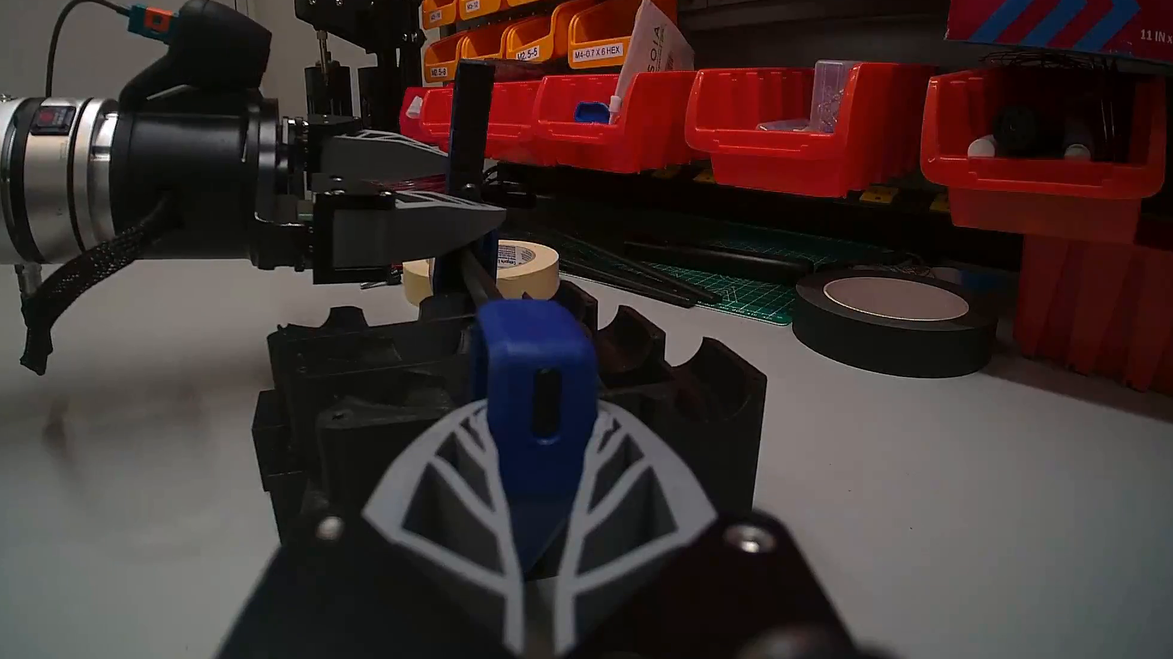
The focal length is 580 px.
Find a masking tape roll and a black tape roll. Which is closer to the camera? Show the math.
Masking tape roll: at (527, 265), depth ~ 40.4 cm
Black tape roll: at (890, 323), depth ~ 28.2 cm
Depths: 28.2 < 40.4
Answer: black tape roll
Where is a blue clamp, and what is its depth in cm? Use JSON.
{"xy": [538, 368], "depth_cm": 11.4}
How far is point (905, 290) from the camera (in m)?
0.332
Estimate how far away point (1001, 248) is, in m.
0.421
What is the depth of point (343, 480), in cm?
12.8
